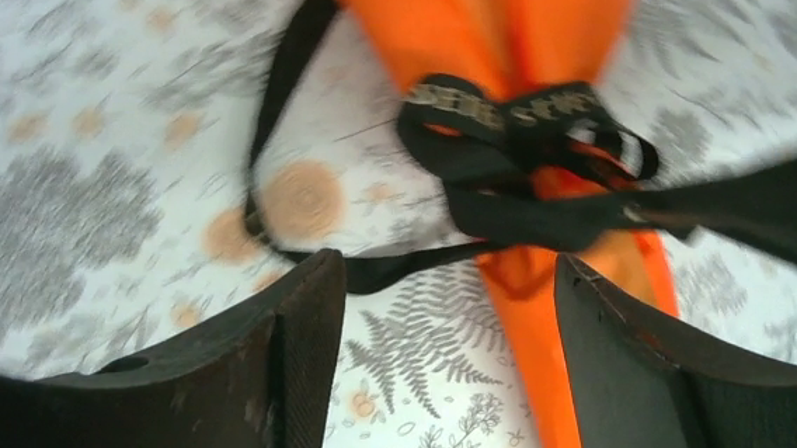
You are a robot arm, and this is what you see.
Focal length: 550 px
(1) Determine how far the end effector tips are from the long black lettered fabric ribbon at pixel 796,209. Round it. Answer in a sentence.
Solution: The separation between the fingertips and the long black lettered fabric ribbon at pixel 796,209 measures 0.12 metres.
